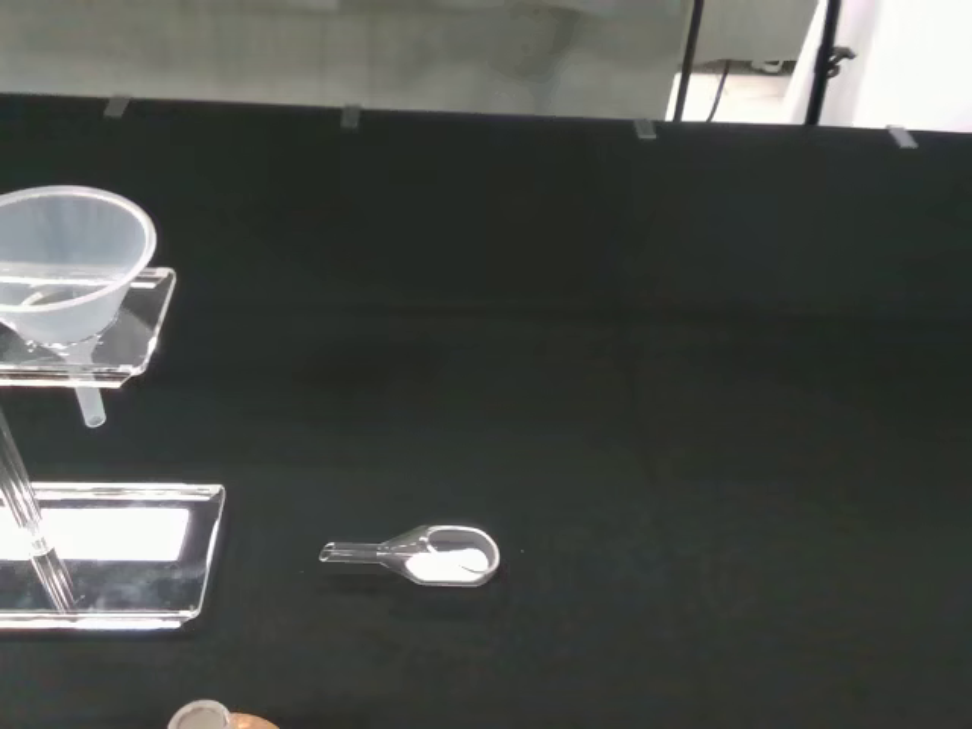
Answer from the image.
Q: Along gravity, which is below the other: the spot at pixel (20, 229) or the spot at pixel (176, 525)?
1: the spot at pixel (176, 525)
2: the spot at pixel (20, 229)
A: 1: the spot at pixel (176, 525)
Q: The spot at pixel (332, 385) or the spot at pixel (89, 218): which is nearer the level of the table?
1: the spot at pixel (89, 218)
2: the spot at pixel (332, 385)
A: 2: the spot at pixel (332, 385)
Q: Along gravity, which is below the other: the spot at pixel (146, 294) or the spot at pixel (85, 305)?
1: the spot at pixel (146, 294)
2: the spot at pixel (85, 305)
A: 1: the spot at pixel (146, 294)
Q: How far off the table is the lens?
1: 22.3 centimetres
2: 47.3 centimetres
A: 2: 47.3 centimetres
